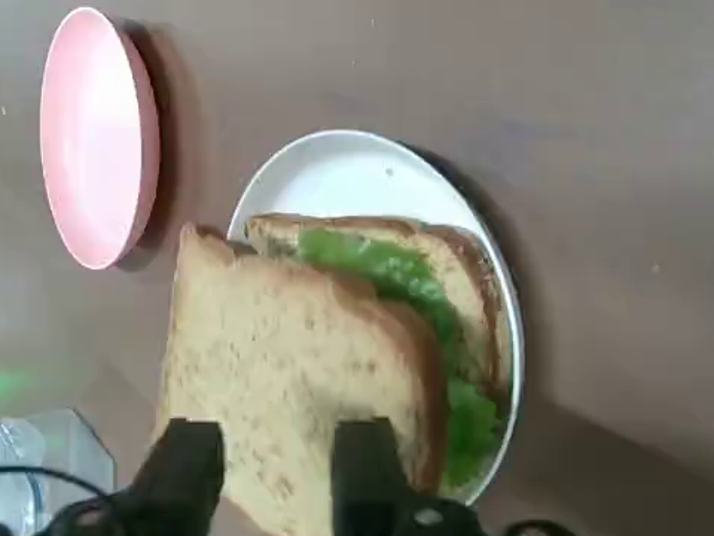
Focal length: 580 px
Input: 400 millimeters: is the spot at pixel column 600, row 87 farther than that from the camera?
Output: no
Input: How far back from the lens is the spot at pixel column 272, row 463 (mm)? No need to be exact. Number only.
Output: 228
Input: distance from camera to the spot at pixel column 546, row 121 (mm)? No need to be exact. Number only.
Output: 212
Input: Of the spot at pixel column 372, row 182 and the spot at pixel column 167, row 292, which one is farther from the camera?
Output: spot at pixel column 167, row 292
